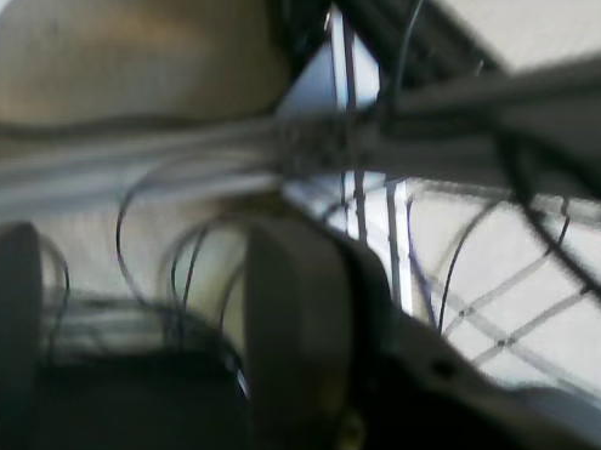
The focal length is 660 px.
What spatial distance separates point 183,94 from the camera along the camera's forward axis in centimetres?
70.0

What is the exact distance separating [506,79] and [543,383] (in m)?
0.551

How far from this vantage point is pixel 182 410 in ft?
1.758

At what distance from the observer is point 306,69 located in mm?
685

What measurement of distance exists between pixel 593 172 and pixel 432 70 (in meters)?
0.207

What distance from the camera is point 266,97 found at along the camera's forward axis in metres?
0.715

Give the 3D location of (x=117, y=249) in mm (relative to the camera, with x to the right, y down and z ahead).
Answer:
(-203, 26, 711)

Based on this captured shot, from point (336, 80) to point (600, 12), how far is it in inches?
11.45

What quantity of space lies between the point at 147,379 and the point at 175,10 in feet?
1.234

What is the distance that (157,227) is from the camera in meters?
0.715

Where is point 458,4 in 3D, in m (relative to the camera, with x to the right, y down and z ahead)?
(0.151, -0.220, 0.749)

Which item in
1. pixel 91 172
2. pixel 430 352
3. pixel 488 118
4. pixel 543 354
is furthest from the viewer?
pixel 543 354

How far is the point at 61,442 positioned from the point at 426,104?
35.5 centimetres

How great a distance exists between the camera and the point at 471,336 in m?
0.808

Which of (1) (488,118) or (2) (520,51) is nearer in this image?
(1) (488,118)

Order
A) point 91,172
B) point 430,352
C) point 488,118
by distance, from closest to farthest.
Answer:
point 430,352 < point 488,118 < point 91,172

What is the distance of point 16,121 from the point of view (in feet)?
2.201

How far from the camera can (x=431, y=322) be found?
31.01 inches

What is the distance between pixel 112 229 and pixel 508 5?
1.536 feet

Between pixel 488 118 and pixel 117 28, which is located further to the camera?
pixel 117 28

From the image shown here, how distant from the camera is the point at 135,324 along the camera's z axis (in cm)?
71.7

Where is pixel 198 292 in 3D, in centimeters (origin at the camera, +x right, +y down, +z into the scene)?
(-11.5, 7.6, 73.1)

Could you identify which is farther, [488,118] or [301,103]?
[301,103]
